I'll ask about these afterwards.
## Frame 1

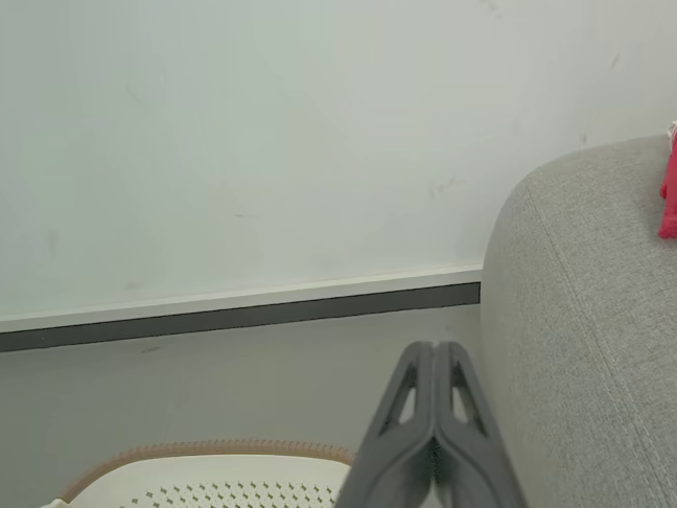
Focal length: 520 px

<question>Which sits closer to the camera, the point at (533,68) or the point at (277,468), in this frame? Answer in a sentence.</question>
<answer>Between the point at (533,68) and the point at (277,468), the lens is nearest to the point at (277,468).</answer>
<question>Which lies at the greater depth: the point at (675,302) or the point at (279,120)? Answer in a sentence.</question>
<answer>Between the point at (675,302) and the point at (279,120), the greater distance from the camera belongs to the point at (279,120).</answer>
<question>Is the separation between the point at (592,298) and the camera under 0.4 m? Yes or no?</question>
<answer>Yes</answer>
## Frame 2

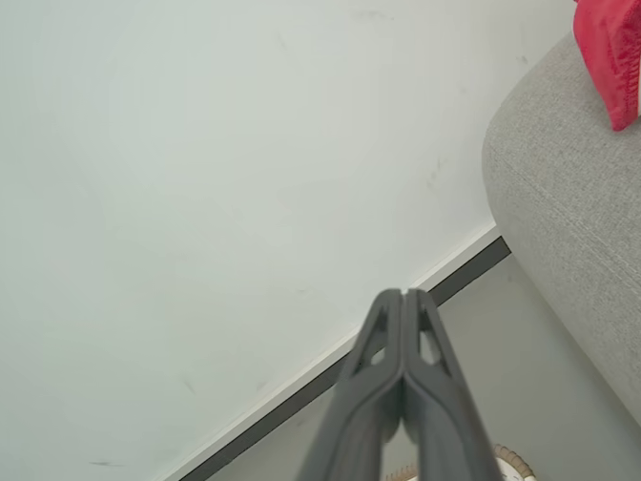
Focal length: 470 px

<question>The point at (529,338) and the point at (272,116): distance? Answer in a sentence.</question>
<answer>Measured in 3D, the distance from the point at (529,338) to the point at (272,116) is 0.475 m.</answer>
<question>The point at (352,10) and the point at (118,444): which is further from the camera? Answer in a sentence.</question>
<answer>Depth comparison of the point at (352,10) and the point at (118,444): the farther is the point at (118,444).</answer>
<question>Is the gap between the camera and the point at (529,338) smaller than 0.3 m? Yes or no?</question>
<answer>No</answer>
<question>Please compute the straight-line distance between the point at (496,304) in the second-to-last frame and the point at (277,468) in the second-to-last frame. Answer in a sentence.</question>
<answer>Taking depth into account, the point at (496,304) in the second-to-last frame and the point at (277,468) in the second-to-last frame are 0.254 m apart.</answer>
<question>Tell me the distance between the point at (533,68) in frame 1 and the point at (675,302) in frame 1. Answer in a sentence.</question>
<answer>In the real scene, the point at (533,68) in frame 1 and the point at (675,302) in frame 1 are separated by 0.465 m, point to point.</answer>
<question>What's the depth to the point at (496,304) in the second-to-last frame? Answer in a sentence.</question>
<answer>The point at (496,304) in the second-to-last frame appears at a camera distance of 0.405 m.</answer>
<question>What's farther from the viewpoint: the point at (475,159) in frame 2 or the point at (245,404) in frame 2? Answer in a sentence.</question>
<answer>Comparing the point at (475,159) in frame 2 with the point at (245,404) in frame 2, the object at greater depth is the point at (245,404) in frame 2.</answer>
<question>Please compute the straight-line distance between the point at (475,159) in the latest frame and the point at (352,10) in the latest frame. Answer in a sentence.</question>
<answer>The real-world distance between the point at (475,159) in the latest frame and the point at (352,10) in the latest frame is approximately 0.266 m.</answer>
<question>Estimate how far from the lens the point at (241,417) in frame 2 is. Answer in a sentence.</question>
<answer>Relative to the camera, the point at (241,417) in frame 2 sits at a depth of 0.916 m.</answer>
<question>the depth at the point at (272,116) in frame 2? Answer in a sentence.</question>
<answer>The point at (272,116) in frame 2 appears at a camera distance of 0.655 m.</answer>
